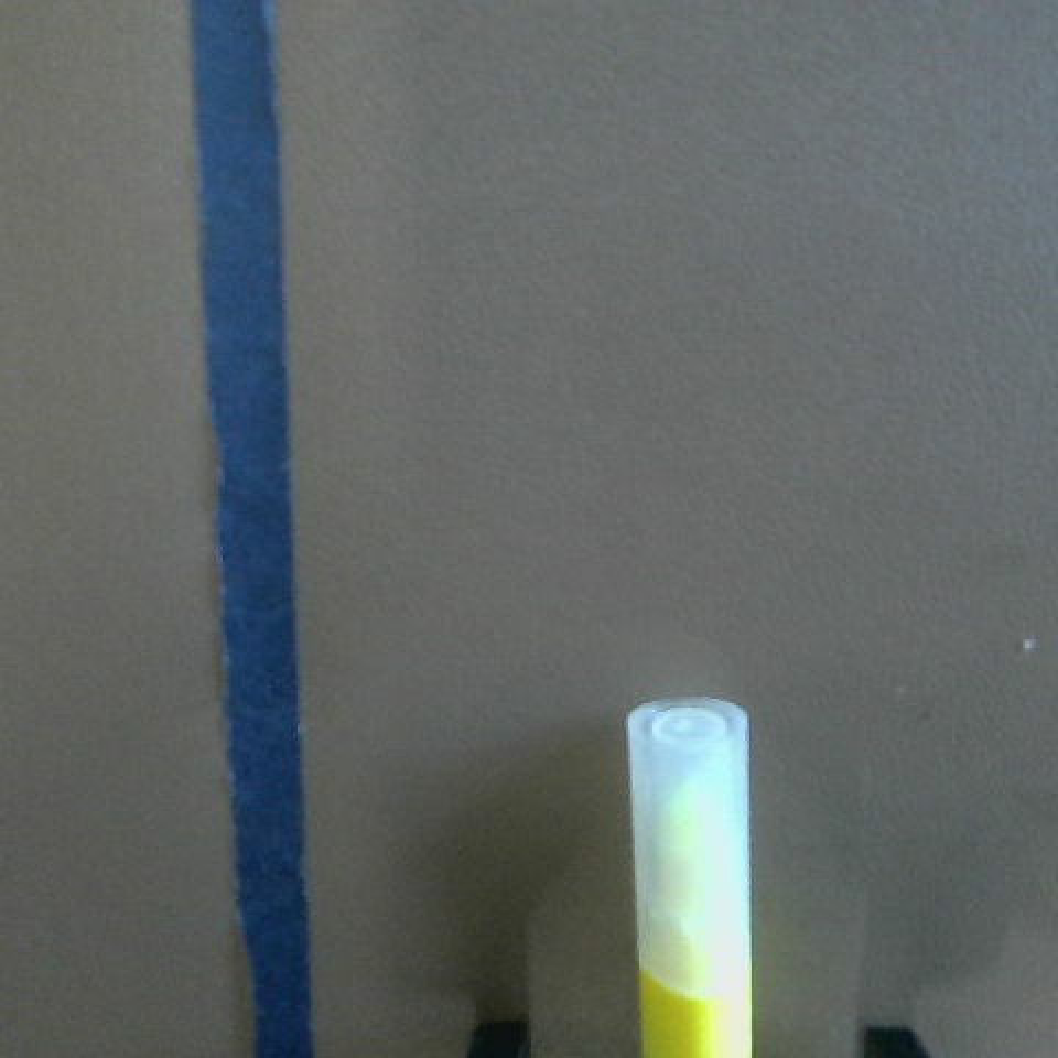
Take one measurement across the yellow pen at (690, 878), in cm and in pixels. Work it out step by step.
Real size ≈ 1.6 cm
Endpoints: (636, 879), (750, 877)
Size in the image = √((750 − 636)² + (879 − 877)²) = 114 px
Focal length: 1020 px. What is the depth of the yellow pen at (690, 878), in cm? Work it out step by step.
Depth = focal length × real size / size in the image = 1020 × 1.6 / 114 = 14.3 cm
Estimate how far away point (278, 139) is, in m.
0.12
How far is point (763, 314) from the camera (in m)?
0.13
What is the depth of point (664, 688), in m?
0.14
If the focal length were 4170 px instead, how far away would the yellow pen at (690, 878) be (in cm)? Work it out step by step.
Depth = focal length × real size / size in the image = 4170 × 1.6 / 114 = 58.5 cm
